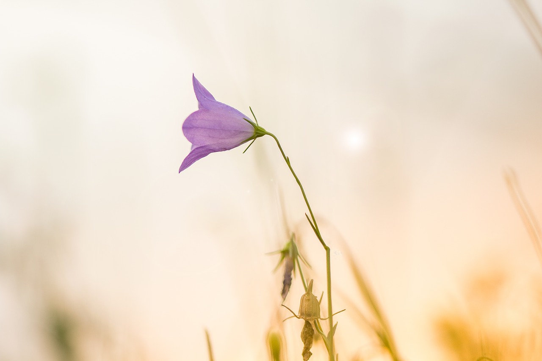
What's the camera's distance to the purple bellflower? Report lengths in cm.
9.6
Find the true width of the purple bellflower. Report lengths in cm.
1.9
